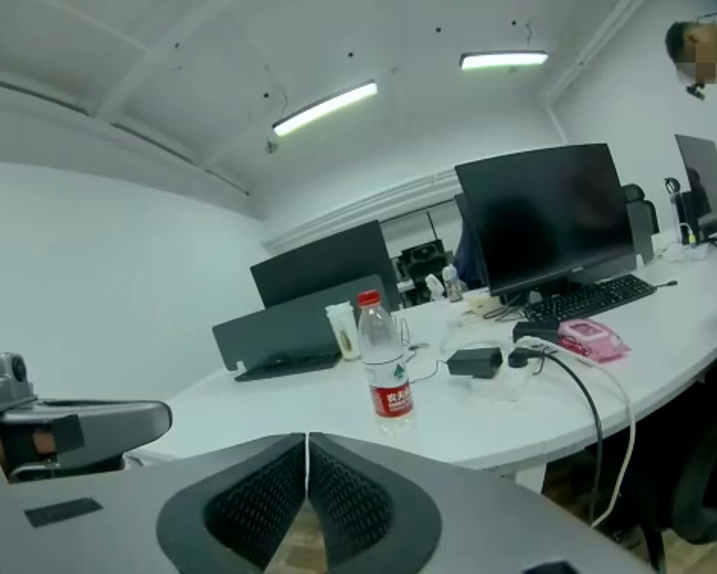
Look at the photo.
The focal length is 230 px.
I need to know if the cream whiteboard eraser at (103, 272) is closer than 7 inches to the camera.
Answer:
not in the image
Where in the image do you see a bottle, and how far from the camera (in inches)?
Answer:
(386, 359), 12.6 inches
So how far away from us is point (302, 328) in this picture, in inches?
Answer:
33.8 inches
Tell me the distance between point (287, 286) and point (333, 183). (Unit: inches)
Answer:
112.3 inches
